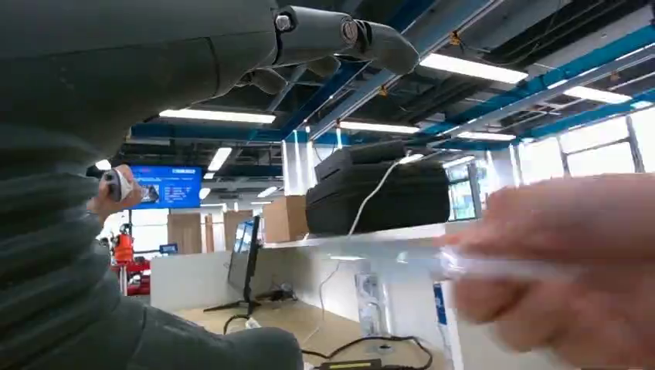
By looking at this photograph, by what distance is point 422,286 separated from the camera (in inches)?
25.79

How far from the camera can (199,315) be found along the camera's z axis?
1.15m

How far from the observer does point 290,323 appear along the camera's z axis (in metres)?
0.95

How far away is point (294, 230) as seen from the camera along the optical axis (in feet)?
2.61

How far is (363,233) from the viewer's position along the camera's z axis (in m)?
0.54
